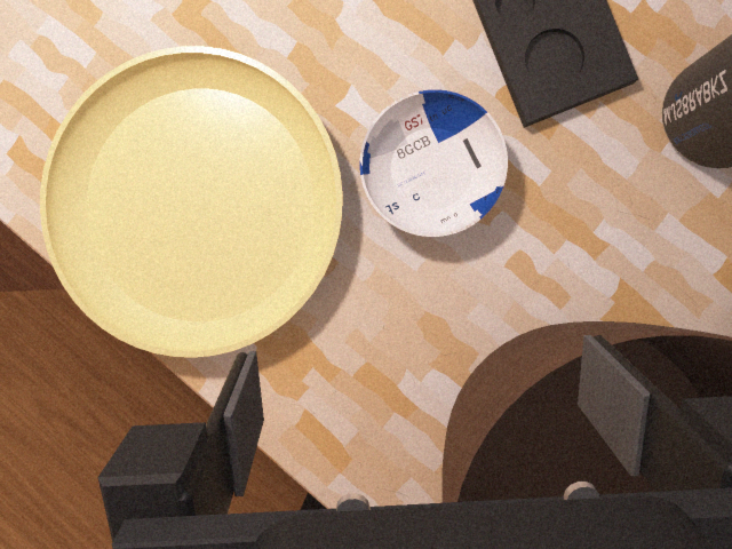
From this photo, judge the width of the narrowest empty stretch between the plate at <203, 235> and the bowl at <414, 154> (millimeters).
around 12 millimetres

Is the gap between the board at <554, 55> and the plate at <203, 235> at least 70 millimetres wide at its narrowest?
yes

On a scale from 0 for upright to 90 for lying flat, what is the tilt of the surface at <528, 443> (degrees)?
around 90 deg

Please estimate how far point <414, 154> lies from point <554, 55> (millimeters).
around 102 millimetres

